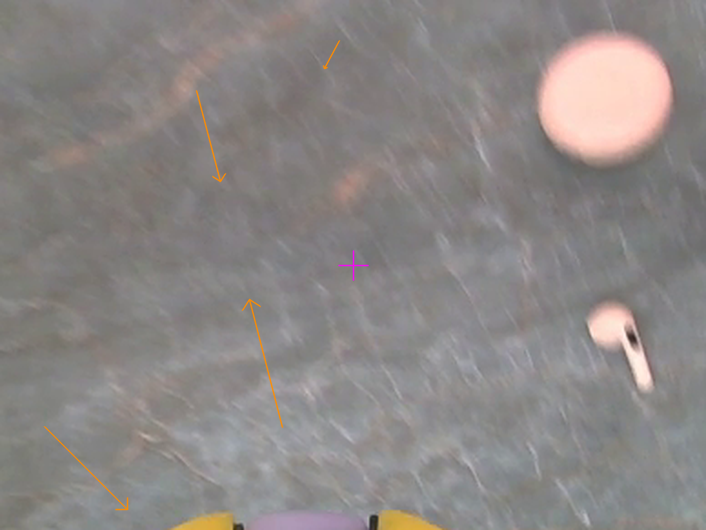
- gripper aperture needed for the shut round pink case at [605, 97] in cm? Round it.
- 5 centimetres.
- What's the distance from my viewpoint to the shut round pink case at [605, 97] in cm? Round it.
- 27 centimetres.
